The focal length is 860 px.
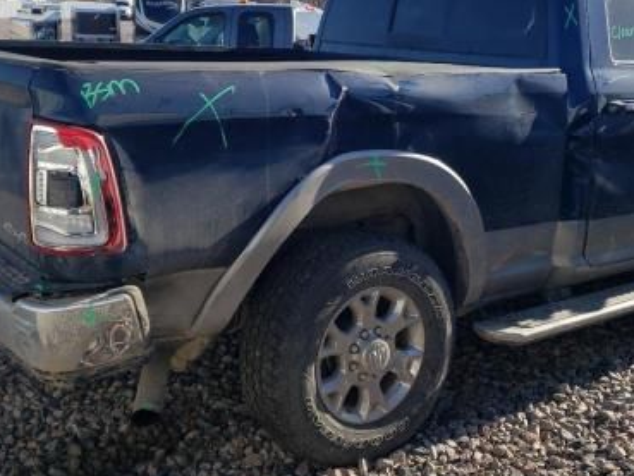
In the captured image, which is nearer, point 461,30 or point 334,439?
point 334,439

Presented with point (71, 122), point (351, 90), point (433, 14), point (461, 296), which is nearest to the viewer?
point (71, 122)

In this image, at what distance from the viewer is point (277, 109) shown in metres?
2.76

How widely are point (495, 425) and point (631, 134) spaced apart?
139cm

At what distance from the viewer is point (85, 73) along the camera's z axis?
2465 millimetres

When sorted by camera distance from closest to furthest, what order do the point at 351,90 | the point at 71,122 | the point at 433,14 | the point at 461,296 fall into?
the point at 71,122 < the point at 351,90 < the point at 461,296 < the point at 433,14

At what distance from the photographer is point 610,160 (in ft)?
12.0

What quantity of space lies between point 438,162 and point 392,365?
0.78 meters

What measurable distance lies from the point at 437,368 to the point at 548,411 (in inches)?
25.7

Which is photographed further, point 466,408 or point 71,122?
point 466,408

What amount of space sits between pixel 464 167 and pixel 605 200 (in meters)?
0.84

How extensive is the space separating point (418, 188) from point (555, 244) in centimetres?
83

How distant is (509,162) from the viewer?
336 cm

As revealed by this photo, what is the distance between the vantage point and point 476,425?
3.53 metres

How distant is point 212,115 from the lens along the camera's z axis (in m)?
2.62

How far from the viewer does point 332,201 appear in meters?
3.13

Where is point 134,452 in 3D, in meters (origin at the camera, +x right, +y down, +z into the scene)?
(-0.69, 0.81, 3.33)

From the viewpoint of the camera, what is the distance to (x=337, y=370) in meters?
3.14

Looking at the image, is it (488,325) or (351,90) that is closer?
(351,90)

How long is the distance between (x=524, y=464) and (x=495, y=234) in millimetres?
884

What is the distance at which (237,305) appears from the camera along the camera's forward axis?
9.34 feet

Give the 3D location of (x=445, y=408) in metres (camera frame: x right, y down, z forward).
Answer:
(0.55, 0.72, 3.68)

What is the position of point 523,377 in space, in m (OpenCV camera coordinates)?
(0.96, 0.65, 4.00)
